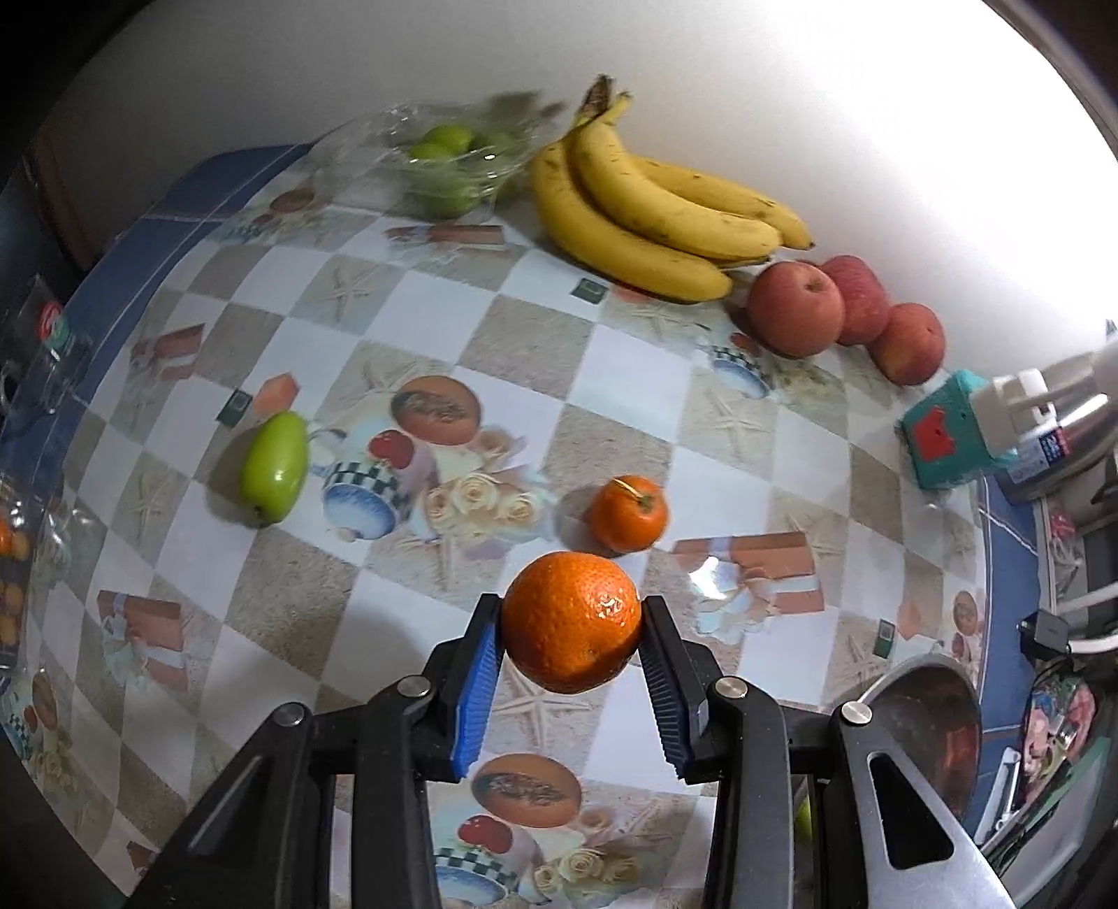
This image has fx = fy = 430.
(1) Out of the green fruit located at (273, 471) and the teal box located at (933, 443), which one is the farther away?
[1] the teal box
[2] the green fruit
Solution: 1
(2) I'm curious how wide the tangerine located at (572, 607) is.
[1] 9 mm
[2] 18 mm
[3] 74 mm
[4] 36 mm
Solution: 4
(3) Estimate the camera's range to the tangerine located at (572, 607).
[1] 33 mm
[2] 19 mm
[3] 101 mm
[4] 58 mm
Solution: 3
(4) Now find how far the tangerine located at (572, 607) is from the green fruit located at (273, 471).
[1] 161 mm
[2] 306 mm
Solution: 1
